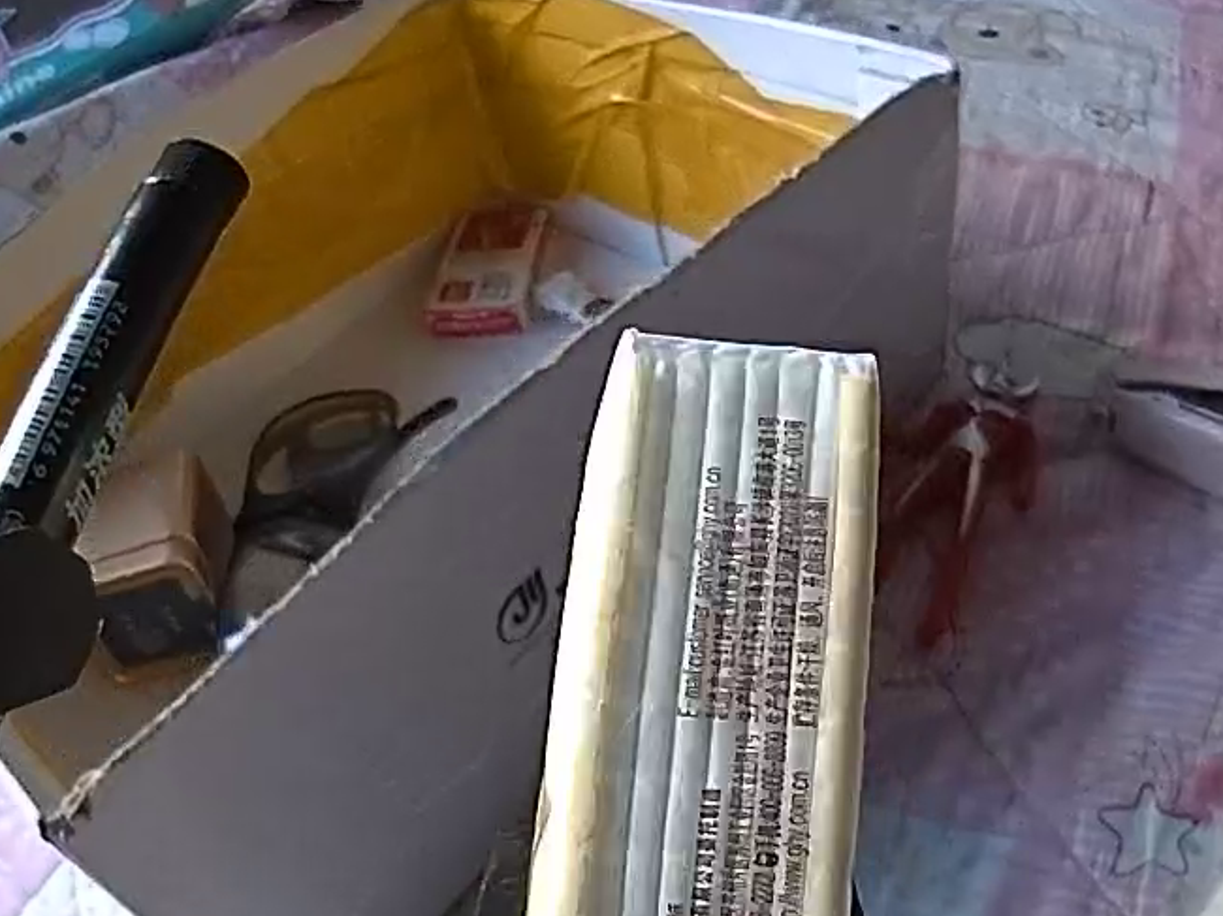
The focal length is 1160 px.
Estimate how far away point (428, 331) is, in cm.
45.0
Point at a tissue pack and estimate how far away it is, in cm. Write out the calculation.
Location: (698, 747)
Edge pixels: (544, 780), (856, 803)
Size in pixels = sqrt((856 - 544)**2 + (803 - 780)**2) = 313 px
True size ~ 2.4 cm
Depth = focal length * true size / size in pixels = 1160 * 2.4 / 313 = 8.9 cm
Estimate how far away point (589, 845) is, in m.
0.083
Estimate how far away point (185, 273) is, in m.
0.137
